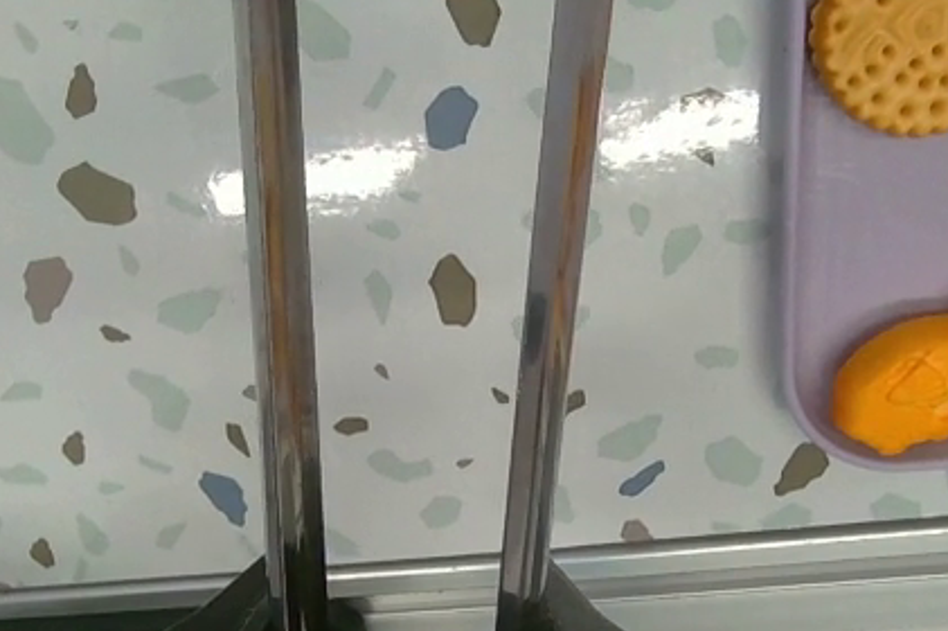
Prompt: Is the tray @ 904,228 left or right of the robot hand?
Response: right

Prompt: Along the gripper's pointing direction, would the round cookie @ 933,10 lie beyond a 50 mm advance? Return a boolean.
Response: true

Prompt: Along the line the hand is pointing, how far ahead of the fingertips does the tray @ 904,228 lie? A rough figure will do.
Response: about 0.10 m

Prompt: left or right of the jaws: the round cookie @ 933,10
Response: right

